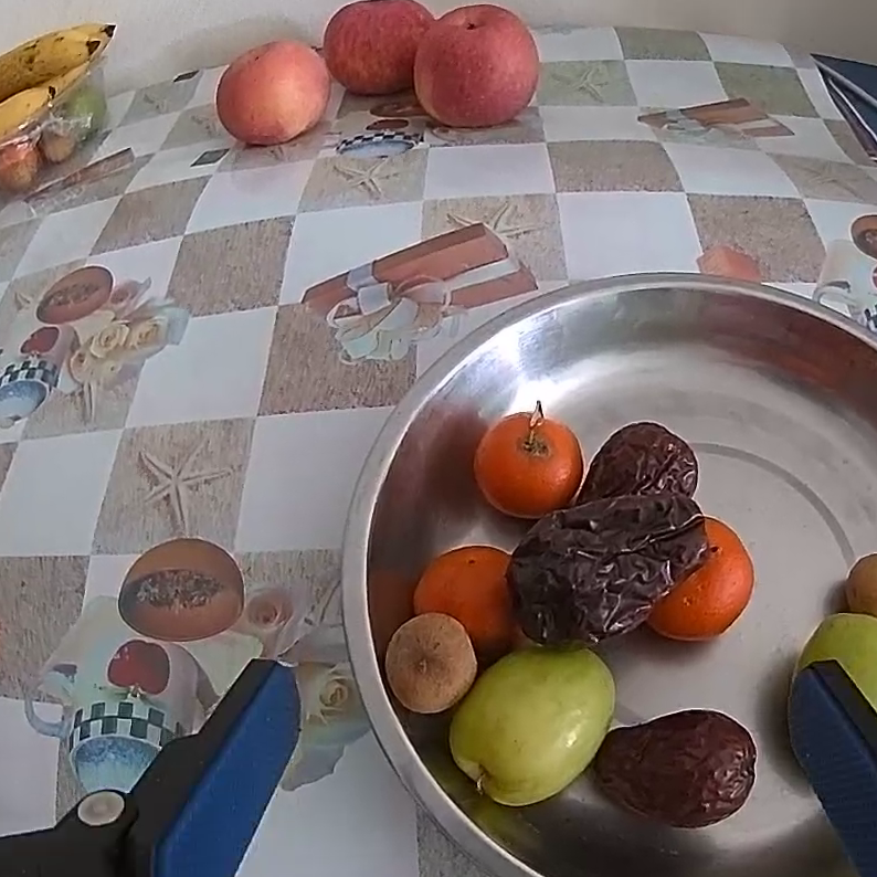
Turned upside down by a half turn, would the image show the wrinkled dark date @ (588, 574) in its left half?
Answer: yes
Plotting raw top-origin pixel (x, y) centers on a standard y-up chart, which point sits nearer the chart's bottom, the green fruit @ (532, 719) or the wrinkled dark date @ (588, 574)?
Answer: the wrinkled dark date
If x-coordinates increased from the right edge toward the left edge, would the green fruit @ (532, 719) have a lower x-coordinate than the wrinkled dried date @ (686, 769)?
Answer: no
